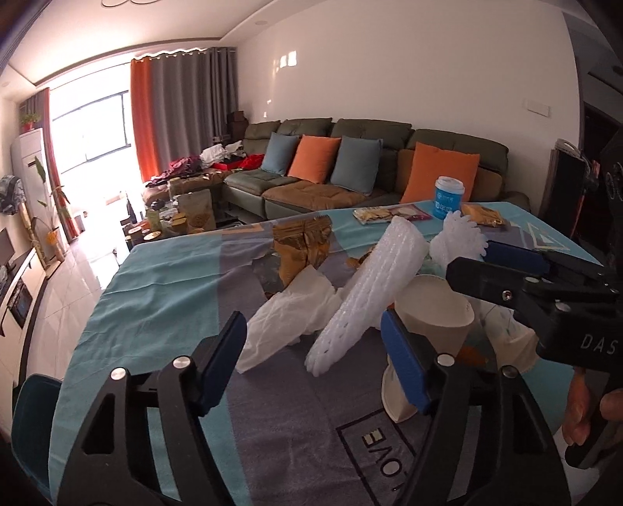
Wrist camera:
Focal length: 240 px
Could you estimate how far the spot at pixel (141, 113) is from the camera, in cm? Tell me briefly. -> It's 223.1 cm away.
I want to know how far the spot at pixel (259, 244) is from the camera. In cm, please. Tell me briefly. -> 34.6 cm, roughly.
What distance is the spot at pixel (259, 301) from the camera at, in cm? Tell me briefly. -> Around 24.5 cm.
How distant is the spot at pixel (188, 69) from the spot at pixel (259, 244), in cm? Tell me briefly. -> Just about 378.9 cm.
